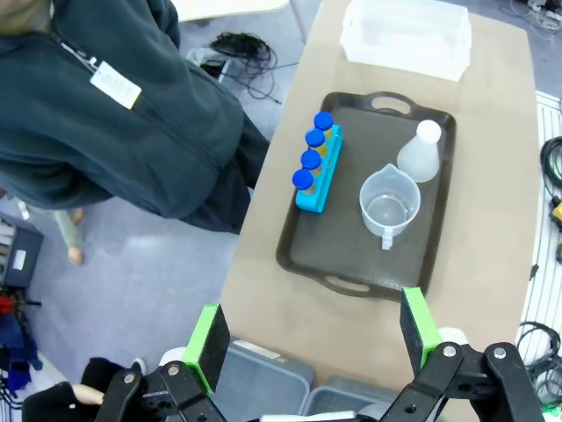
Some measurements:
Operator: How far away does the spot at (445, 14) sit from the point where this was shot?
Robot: 24.1 in, roughly.
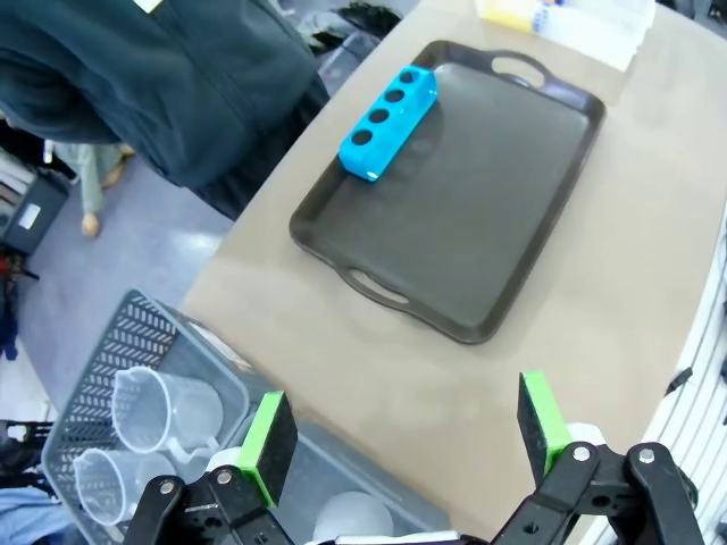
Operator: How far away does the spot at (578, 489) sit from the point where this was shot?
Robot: 2.9 in, roughly.
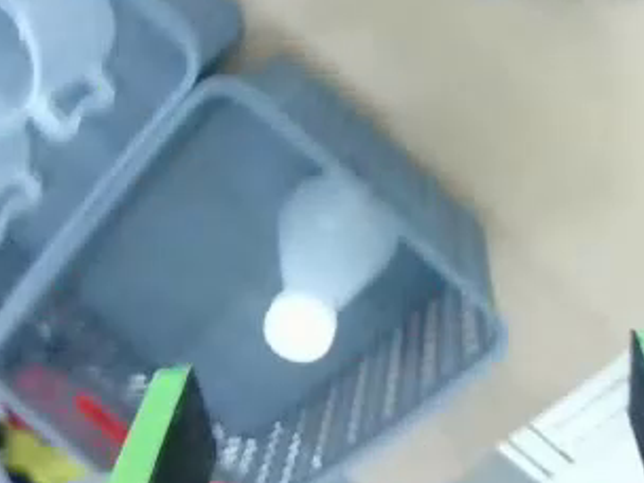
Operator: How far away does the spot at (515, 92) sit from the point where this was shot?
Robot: 19.0 in, roughly.
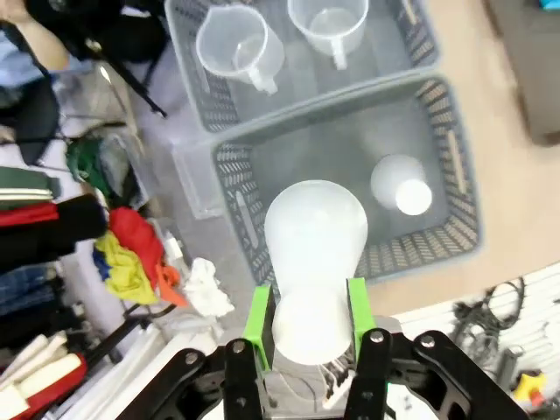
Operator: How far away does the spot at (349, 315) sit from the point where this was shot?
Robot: 5.3 in, roughly.
